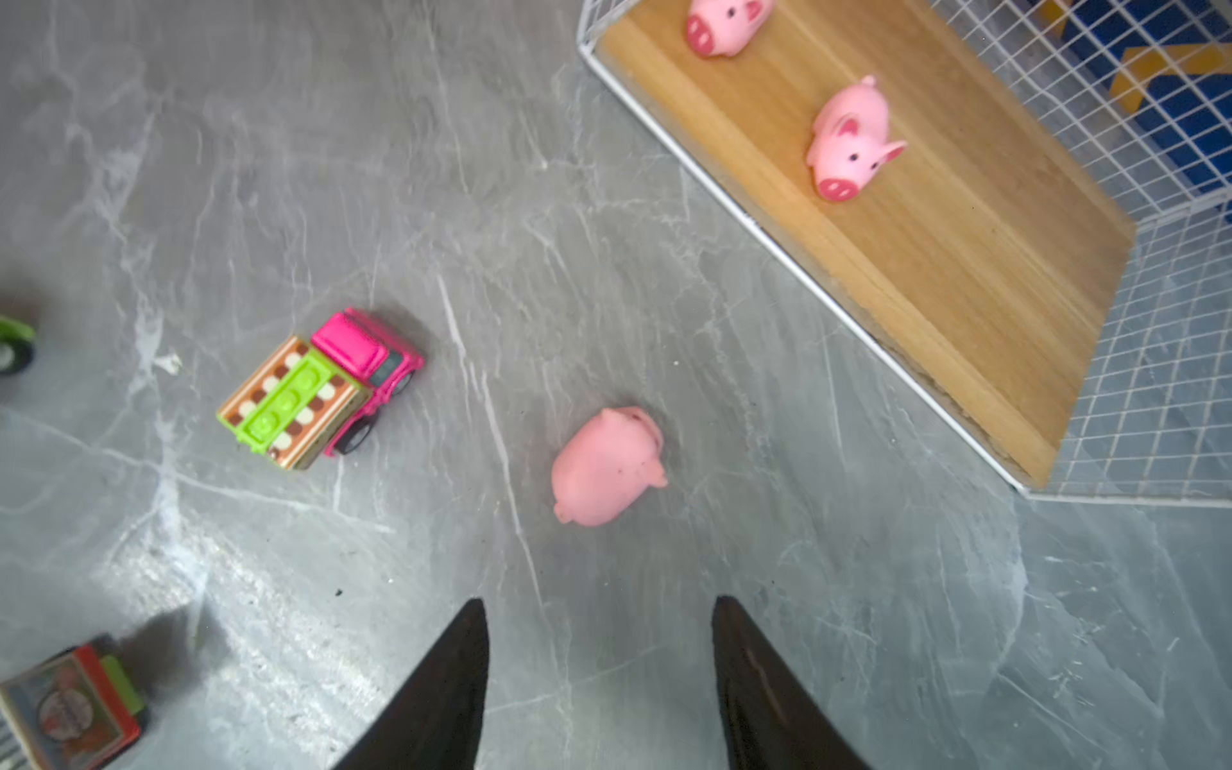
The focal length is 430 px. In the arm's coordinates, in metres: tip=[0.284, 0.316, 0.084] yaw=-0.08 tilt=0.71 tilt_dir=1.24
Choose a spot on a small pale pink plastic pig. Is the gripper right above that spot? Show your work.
Small pale pink plastic pig: at (849, 151)
Going straight down, the gripper lands at: (556, 558)
Gap right in the image ≈ 0.121 m
Gap up in the image ≈ 0.156 m
Image right, in the arm's axes = (cos(yaw), sin(yaw)) = (cos(-0.08), sin(-0.08)) = (0.997, -0.080)
Image up, in the arm's axes = (-sin(yaw), cos(yaw)) = (0.080, 0.997)
Move = gap right * image right + gap up * image up = 0.121 * (0.997, -0.080) + 0.156 * (0.080, 0.997) = (0.133, 0.146) m
Target = tip + move = (0.284, 0.316) + (0.133, 0.146) = (0.417, 0.462) m
Distance to move = sqrt(0.133^2 + 0.146^2) = 0.197 m
Lined up (within 0.02 m)? 0.197 >= 0.02, so no
